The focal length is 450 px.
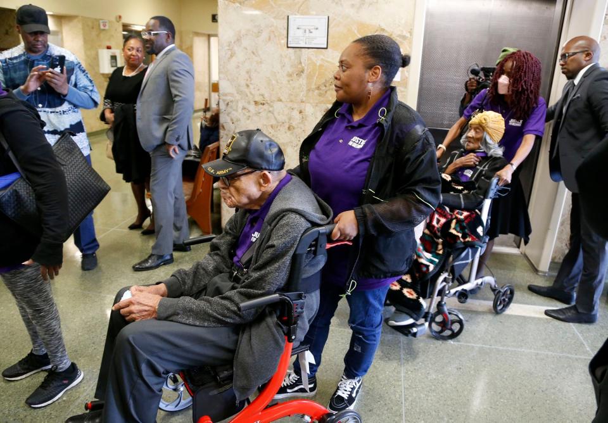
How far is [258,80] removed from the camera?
378cm

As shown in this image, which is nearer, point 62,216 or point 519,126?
point 62,216

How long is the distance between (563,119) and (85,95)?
3.39 metres

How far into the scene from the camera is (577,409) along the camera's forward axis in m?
2.26

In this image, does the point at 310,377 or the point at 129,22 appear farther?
the point at 129,22

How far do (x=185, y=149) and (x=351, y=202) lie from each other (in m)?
2.07

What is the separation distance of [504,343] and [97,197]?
2498mm

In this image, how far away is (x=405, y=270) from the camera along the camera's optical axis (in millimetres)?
1942

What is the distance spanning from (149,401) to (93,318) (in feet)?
5.10

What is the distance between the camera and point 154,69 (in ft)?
10.9

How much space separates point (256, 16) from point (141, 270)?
7.35 ft

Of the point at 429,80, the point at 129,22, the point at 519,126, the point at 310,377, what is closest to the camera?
the point at 310,377

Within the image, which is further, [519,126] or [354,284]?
[519,126]

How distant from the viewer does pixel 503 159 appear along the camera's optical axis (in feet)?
9.41

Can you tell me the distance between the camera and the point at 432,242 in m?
2.79

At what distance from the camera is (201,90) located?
14.3 metres

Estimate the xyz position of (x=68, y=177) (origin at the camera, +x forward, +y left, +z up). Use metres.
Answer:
(1.98, 1.04, 0.15)

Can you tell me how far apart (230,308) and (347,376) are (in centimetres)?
91

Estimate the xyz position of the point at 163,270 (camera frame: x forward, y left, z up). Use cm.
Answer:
(356, 111, -47)

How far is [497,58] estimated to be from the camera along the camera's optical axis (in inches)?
154

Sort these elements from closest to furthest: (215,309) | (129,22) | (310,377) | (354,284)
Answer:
(215,309) < (354,284) < (310,377) < (129,22)

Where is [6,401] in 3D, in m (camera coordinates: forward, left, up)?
(2.13, 1.42, -0.91)

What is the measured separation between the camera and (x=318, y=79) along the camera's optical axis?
12.1 ft
